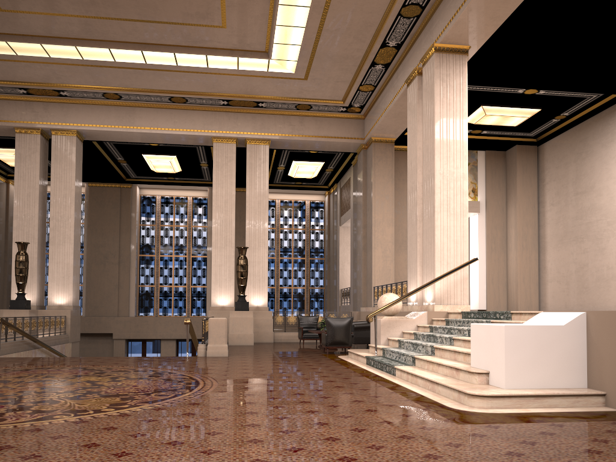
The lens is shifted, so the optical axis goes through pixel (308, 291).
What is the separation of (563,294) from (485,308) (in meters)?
2.51

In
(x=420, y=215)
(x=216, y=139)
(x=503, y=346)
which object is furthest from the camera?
(x=216, y=139)

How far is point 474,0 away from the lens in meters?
9.19

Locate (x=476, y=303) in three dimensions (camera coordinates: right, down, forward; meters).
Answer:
(5.60, 0.39, 17.59)

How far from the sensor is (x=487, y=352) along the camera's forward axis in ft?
19.3

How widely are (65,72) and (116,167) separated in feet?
21.2

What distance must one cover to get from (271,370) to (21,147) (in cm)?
1205

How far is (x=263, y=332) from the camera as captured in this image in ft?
53.0

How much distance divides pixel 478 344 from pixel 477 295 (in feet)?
39.3

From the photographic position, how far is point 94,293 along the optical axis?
22.3 meters

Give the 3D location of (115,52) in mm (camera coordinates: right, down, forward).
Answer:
(-4733, -5905, 13051)

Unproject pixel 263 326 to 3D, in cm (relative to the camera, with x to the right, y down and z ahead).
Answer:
(-137, 107, 1617)

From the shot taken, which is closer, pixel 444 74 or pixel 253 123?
pixel 444 74

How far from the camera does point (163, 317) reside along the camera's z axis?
73.1ft

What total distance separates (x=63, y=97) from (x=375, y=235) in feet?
33.3

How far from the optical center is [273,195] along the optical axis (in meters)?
24.0

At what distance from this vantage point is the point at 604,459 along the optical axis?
3.42 meters

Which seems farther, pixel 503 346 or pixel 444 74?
pixel 444 74

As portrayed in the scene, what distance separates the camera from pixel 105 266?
2235cm

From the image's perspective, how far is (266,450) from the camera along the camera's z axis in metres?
3.58

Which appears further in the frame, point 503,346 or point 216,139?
point 216,139

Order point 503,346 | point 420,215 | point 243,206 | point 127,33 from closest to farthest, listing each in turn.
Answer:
point 503,346 → point 420,215 → point 127,33 → point 243,206

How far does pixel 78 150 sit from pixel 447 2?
11442 millimetres
